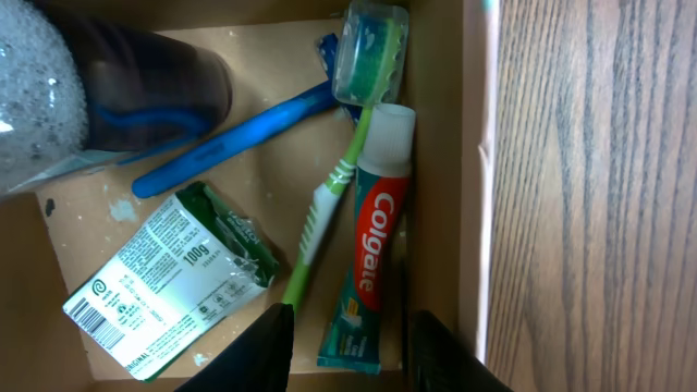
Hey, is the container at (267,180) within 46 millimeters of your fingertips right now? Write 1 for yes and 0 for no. 0
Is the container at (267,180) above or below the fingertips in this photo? above
